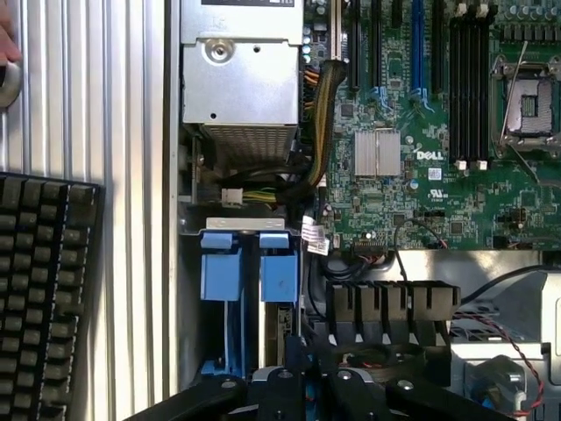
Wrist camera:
Judging by depth only, is the disk at (282, 327) nearer to the viewer than the black keyboard at (44, 299)? Yes or no?

Yes

Which has the larger distance to the camera, the spot at pixel (287, 160) or the spot at pixel (312, 231)?

The spot at pixel (287, 160)

Kindly provide the distance between the disk at (282, 327) and the black keyboard at (44, 299). Answer in millimetres. A rough figure will do.

243 millimeters

Give an estimate of the distance between the spot at pixel (525, 102) and the spot at pixel (287, 160). Answer in millimetres. A rough figure will do.

243 millimeters

How far back from the lens is the spot at pixel (538, 74) in millimetres? A rough figure will do.

335 millimeters

hey which is further back, the spot at pixel (386, 319) or the spot at pixel (16, 146)

The spot at pixel (16, 146)

How far is the spot at pixel (525, 102) from me, looking through this camera in millimetres? A rough figure will do.

336 millimeters

